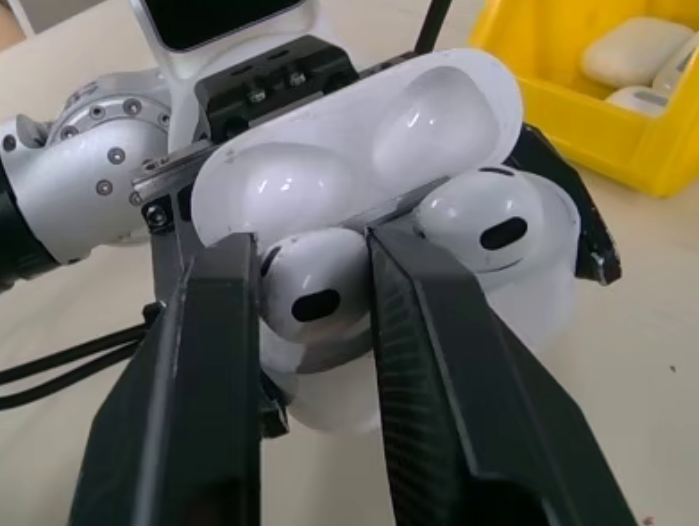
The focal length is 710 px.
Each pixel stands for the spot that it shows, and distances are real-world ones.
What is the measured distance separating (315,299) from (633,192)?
0.259m

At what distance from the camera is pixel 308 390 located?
0.373 ft

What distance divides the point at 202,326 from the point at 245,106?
3.81 inches

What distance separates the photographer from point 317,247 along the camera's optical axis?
0.105 metres

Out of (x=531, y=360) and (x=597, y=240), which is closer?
(x=531, y=360)

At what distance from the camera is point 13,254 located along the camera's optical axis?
0.231 meters

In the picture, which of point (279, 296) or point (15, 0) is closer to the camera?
point (279, 296)

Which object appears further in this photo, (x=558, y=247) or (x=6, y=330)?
(x=6, y=330)

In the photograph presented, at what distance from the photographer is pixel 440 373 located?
0.068 m

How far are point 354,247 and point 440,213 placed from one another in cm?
1.4

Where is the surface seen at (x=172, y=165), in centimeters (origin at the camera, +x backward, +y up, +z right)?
(-15.9, 2.3, -4.1)

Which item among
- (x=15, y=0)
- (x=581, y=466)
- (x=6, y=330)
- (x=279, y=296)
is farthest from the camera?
(x=15, y=0)

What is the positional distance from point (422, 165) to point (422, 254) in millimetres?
30

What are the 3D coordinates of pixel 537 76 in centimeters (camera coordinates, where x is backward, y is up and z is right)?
(-37.3, 9.8, 9.7)

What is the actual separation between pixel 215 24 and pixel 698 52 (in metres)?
0.202

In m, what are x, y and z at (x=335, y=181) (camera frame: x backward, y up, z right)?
(-0.112, 0.013, -0.003)

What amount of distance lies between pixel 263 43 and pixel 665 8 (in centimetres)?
32.6

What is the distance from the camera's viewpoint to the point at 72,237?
234mm

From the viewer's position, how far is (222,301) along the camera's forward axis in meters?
0.074

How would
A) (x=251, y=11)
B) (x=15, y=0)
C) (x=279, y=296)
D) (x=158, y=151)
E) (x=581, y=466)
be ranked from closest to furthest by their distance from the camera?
(x=581, y=466) < (x=279, y=296) < (x=251, y=11) < (x=158, y=151) < (x=15, y=0)

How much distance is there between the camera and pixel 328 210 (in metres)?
0.111

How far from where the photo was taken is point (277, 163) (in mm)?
112

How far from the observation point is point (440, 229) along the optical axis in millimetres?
109
